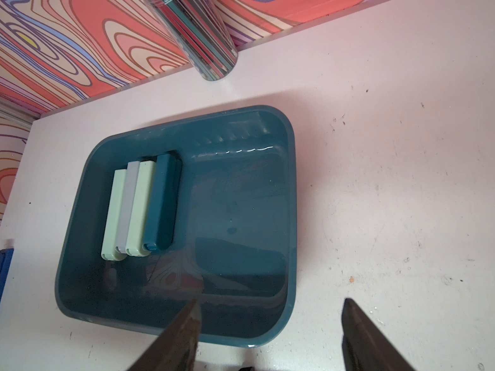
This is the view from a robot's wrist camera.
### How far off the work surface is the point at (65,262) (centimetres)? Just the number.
5.7

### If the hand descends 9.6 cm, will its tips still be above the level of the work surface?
yep

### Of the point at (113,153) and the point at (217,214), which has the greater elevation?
point at (113,153)

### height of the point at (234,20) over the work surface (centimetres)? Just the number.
3.3

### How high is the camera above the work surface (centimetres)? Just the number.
28.3

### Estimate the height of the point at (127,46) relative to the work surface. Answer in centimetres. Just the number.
5.5

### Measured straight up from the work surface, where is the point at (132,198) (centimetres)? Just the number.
2.9

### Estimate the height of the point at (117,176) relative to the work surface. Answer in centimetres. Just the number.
3.1

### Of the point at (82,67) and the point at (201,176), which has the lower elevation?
point at (201,176)

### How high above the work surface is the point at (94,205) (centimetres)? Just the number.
3.7

